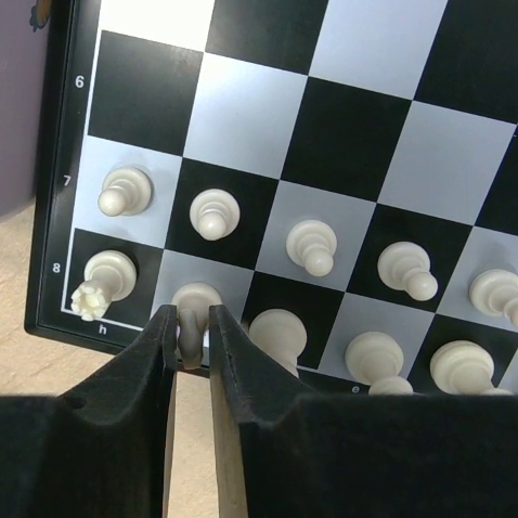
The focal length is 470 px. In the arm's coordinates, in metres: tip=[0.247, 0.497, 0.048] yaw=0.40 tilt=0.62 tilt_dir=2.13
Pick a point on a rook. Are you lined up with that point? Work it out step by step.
Rook: pixel (98, 282)
Where the gripper would land if lowered straight down: (196, 300)
Gap right in the picture ≈ -0.028 m
Gap up in the picture ≈ 0.011 m
Picture right, in the arm's axes = (cos(yaw), sin(yaw)) = (cos(0.40), sin(0.40)) = (0.921, 0.389)
Picture up, in the arm's axes = (-sin(yaw), cos(yaw)) = (-0.389, 0.921)
Move = gap right × picture right + gap up × picture up = -0.028 × (0.921, 0.389) + 0.011 × (-0.389, 0.921) = (-0.030, -0.001) m
Target = tip + move = (0.247, 0.497) + (-0.030, -0.001) = (0.217, 0.496) m
Length of the move = √((-0.030)² + (-0.001)²) = 0.030 m
Lined up (within 0.02 m)? 0.030 ≥ 0.02, so no
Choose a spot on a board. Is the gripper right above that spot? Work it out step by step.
Board: pixel (368, 128)
Where the gripper would land if lowered straight down: (196, 300)
Gap right in the picture ≈ 0.052 m
Gap up in the picture ≈ 0.056 m
Picture right, in the arm's axes = (cos(yaw), sin(yaw)) = (cos(0.40), sin(0.40)) = (0.921, 0.389)
Picture up, in the arm's axes = (-sin(yaw), cos(yaw)) = (-0.389, 0.921)
Move = gap right × picture right + gap up × picture up = 0.052 × (0.921, 0.389) + 0.056 × (-0.389, 0.921) = (0.026, 0.072) m
Target = tip + move = (0.247, 0.497) + (0.026, 0.072) = (0.273, 0.569) m
Length of the move = √(0.026² + 0.072²) = 0.077 m
Lined up (within 0.02 m)? 0.077 ≥ 0.02, so no
